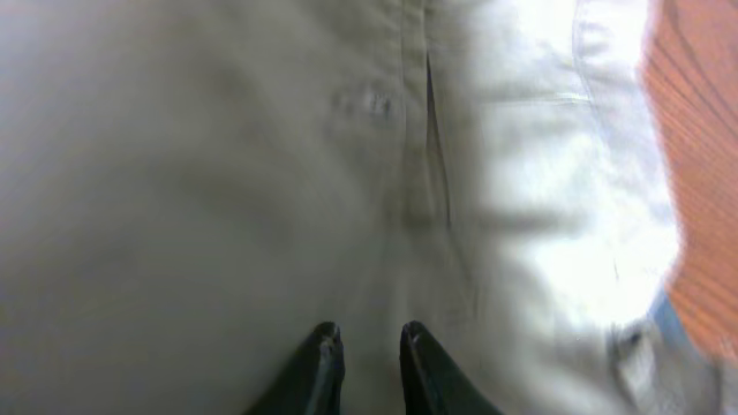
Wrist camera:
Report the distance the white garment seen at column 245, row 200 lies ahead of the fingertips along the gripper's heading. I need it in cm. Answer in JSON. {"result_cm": 11.0}
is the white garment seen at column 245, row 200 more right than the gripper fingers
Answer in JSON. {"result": false}
